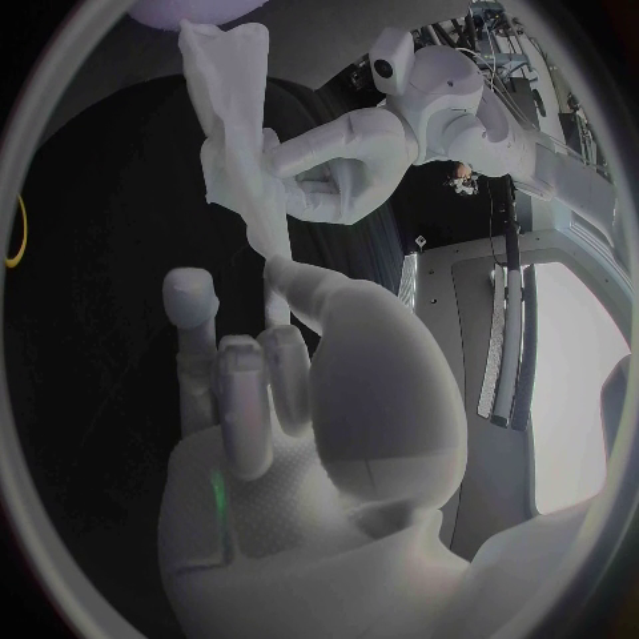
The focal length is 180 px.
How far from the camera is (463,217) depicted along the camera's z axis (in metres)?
1.808

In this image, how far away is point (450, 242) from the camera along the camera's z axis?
2104 mm

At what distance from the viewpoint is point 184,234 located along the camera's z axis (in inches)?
16.92

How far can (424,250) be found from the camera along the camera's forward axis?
2384 millimetres

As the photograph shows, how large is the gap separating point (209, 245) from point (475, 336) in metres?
1.973

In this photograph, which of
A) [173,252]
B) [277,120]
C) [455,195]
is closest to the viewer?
[173,252]

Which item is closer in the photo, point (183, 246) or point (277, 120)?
point (183, 246)

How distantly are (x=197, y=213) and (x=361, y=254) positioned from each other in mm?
1260

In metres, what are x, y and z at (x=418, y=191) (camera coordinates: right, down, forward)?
(1.419, -1.396, 1.969)

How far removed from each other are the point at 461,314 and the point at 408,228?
136.2cm

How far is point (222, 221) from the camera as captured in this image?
1.756ft

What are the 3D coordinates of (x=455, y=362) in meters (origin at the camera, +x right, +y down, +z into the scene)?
(1.220, 0.304, 1.247)

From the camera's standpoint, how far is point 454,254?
6.402 feet

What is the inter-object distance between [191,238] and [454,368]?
1.820 m

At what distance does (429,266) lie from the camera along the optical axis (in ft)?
7.022

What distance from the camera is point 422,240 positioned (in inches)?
90.29

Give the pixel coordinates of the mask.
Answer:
(233,127)
